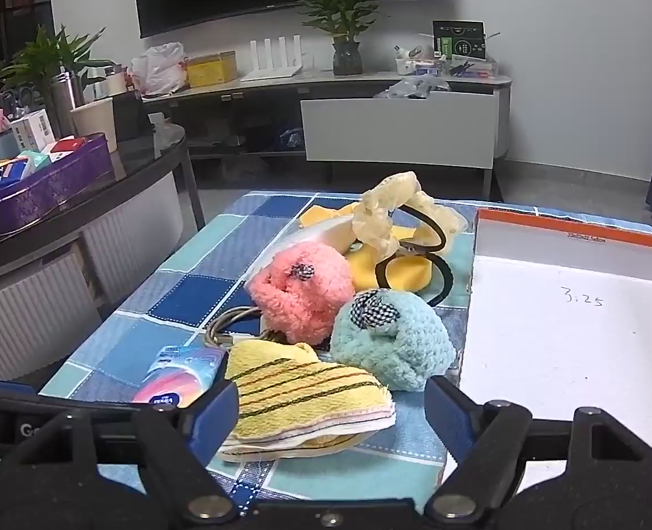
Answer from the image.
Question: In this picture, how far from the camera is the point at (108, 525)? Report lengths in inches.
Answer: 1.8 in

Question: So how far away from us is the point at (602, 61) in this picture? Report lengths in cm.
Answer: 122.9 cm

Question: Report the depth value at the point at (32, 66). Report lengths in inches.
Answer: 28.1 in

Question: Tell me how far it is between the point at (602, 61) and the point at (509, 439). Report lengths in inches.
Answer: 69.7 in

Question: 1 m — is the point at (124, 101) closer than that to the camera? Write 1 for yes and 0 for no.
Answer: 1

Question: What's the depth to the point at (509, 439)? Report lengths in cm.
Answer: 7.4 cm

